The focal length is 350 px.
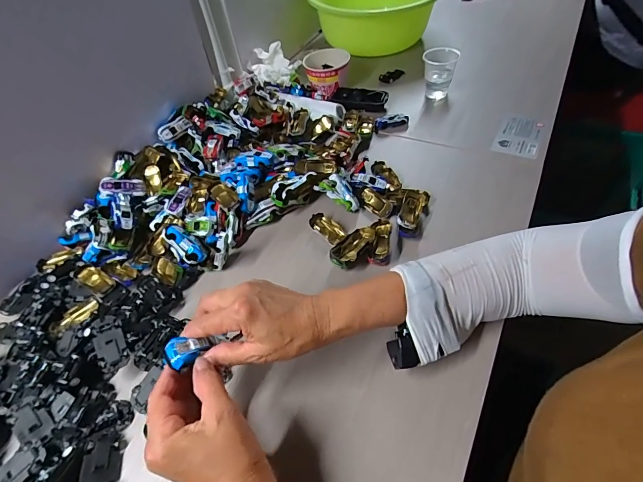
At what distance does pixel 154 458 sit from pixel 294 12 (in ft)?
2.892

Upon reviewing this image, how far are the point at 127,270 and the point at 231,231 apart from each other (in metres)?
0.162

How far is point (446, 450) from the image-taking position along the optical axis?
32.1 centimetres

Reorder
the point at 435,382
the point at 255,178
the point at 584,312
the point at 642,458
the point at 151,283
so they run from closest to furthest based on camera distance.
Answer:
the point at 642,458
the point at 584,312
the point at 435,382
the point at 151,283
the point at 255,178

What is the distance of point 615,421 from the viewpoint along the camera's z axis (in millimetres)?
207

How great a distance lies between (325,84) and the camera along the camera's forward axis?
0.693 meters

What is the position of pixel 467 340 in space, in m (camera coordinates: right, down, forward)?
(0.155, 0.106, 0.370)

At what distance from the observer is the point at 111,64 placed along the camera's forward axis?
0.666 m

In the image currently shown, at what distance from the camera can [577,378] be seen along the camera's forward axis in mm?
263

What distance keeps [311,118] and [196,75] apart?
0.251 m

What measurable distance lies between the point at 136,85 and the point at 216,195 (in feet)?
1.232

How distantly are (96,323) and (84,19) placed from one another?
0.547 metres

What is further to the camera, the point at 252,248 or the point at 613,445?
the point at 252,248

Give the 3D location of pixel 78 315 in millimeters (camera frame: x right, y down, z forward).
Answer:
(-322, 99, 461)

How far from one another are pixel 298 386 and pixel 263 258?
0.178 m

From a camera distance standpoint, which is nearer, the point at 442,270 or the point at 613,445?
the point at 613,445

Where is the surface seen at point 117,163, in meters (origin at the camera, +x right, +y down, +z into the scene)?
(-0.326, -0.124, 0.556)

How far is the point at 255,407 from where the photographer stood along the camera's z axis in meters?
0.372

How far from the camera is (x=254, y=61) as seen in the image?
0.738 metres

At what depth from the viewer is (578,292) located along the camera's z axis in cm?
29.4

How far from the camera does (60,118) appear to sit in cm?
70.6

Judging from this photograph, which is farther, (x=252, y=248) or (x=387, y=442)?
(x=252, y=248)

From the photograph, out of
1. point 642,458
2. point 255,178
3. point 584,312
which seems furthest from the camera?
point 255,178
